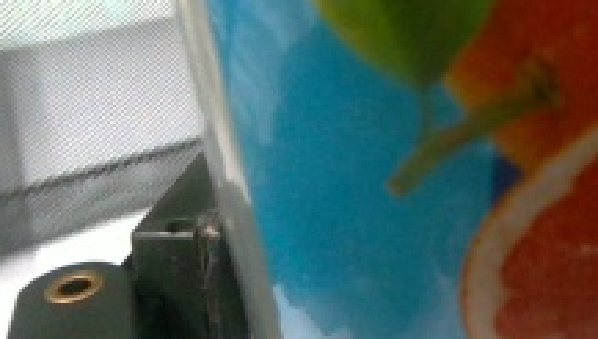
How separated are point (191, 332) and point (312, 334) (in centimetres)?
2.0

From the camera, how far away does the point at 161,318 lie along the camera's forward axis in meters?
0.075

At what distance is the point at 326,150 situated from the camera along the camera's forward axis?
0.146 ft

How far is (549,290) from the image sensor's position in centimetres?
4.9

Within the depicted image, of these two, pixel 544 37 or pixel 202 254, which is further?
pixel 202 254

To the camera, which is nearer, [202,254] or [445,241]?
[445,241]

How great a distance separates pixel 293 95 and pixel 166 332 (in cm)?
4.4

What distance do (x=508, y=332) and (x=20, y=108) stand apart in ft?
1.250

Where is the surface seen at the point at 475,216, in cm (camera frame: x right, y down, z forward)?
(1.3, 0.4, 4.4)

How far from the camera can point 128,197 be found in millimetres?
316

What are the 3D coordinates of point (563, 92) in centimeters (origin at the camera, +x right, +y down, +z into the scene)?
(1.7, -0.5, 3.7)

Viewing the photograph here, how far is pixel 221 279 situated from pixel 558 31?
0.051 metres

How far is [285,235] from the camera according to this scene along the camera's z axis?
0.177ft

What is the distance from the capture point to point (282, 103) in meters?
0.044

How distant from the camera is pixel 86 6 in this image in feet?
1.416

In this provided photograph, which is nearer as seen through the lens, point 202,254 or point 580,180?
point 580,180

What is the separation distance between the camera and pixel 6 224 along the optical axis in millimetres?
296

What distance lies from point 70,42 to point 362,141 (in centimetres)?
41.0

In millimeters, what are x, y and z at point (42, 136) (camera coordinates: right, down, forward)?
(-146, -20, 374)

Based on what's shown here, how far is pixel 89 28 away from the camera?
1.388 feet
